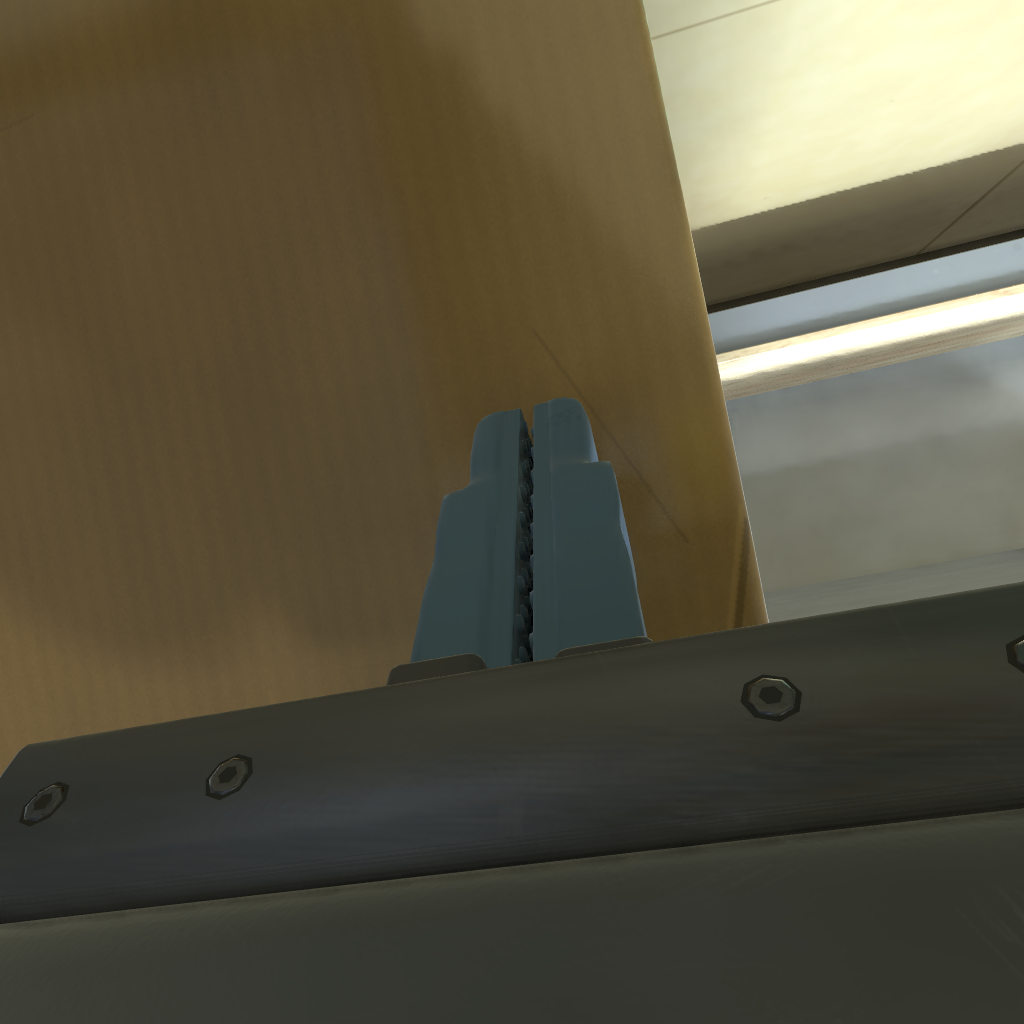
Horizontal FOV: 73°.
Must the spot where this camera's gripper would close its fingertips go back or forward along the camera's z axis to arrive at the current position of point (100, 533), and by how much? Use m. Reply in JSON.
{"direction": "forward", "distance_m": 0.043}

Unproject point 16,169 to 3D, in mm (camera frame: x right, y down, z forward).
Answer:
(-143, -99, 198)

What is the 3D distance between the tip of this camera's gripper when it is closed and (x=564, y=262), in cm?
5.2

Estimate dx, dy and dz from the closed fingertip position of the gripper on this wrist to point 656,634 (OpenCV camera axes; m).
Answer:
(0.030, 0.045, 0.017)

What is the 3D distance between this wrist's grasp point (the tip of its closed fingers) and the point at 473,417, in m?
0.030

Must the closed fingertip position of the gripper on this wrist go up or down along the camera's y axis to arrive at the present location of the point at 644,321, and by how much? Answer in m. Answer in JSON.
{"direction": "up", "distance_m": 0.032}

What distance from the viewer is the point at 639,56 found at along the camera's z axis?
0.168 m

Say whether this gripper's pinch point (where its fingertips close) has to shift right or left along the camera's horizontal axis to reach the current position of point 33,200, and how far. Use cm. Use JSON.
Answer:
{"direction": "left", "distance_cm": 14.3}

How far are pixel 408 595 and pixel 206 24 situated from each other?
6.49 inches

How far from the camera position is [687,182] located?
100.0 centimetres

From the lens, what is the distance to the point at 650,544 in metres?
0.169

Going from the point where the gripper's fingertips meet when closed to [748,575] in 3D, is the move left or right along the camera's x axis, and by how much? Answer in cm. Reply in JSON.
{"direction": "right", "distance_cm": 5.1}

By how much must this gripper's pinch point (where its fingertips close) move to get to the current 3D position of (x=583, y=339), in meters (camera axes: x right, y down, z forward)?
(0.012, -0.028, 0.019)

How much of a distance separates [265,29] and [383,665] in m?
0.173

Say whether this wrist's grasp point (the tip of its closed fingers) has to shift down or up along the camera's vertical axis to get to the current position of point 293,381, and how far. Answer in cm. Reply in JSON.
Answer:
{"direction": "up", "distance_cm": 2.0}

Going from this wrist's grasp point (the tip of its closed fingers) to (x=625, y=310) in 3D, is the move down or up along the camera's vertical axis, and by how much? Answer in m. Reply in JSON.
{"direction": "up", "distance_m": 0.035}

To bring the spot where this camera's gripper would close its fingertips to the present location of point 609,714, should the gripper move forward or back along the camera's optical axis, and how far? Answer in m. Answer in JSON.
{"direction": "back", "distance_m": 0.092}

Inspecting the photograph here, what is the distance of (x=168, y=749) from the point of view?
0.233 ft

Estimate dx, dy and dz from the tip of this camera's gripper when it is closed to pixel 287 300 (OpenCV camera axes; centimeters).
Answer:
(-6.6, -4.2, 3.2)

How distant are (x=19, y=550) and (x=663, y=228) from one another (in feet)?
0.654
